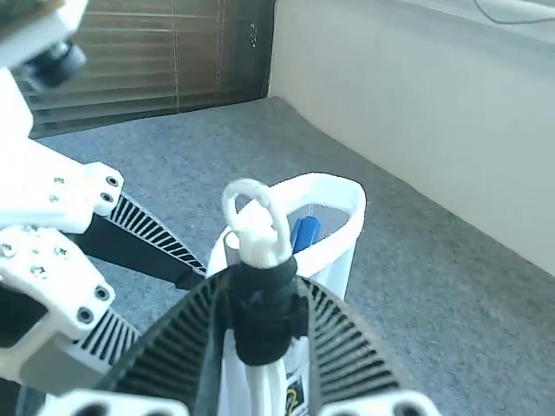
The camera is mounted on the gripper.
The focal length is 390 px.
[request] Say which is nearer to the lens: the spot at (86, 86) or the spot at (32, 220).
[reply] The spot at (32, 220)
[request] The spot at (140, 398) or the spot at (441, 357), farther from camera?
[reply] The spot at (441, 357)
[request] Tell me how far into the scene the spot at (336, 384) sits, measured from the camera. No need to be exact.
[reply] 82 millimeters
